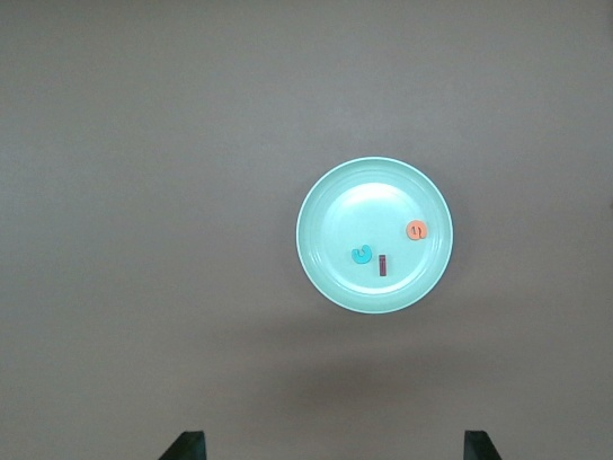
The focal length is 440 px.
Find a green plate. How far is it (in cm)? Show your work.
Location: (356, 213)
Opposite edges: (296, 235), (452, 235)
Apparent span = 452 - 296 = 156 px
Physical span ≈ 19.6 cm
Distance from the camera = focal length * physical span / apparent span = 440 * 19.6 / 156 = 55.3 cm
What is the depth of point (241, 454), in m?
0.618
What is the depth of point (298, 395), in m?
0.606
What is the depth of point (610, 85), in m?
0.552
